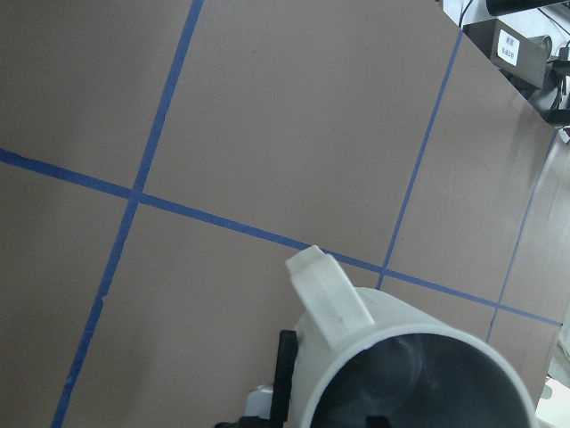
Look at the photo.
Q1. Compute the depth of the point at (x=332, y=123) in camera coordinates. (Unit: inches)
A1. The point at (x=332, y=123) sits 20.9 inches from the camera.

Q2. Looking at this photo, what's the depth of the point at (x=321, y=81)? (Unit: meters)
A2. Relative to the camera, the point at (x=321, y=81) sits at a depth of 0.509 meters.

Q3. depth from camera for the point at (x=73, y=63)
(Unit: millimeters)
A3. In camera coordinates, the point at (x=73, y=63) has a depth of 351 millimeters.

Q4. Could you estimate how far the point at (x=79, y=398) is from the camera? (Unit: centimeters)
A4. In this image, the depth of the point at (x=79, y=398) is roughly 39.9 centimeters.

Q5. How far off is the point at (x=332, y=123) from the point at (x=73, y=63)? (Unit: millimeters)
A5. Going straight from the point at (x=73, y=63) to the point at (x=332, y=123) covers 301 millimeters.

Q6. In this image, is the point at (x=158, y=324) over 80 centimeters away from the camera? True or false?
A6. False.

